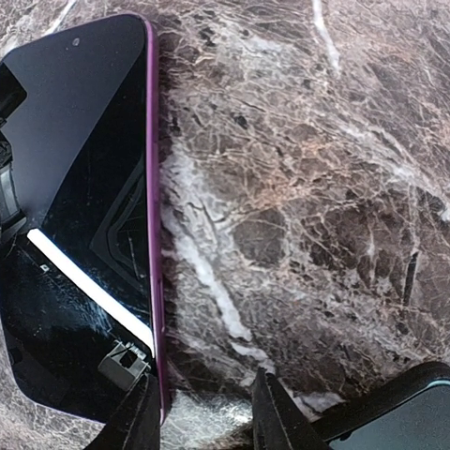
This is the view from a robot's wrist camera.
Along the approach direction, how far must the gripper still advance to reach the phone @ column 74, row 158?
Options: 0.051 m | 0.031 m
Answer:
0.031 m
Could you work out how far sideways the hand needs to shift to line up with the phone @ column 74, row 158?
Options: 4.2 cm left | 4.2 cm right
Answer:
4.2 cm left
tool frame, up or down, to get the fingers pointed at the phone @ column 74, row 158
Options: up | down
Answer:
up
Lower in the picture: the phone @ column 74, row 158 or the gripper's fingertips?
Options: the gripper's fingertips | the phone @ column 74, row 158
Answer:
the gripper's fingertips
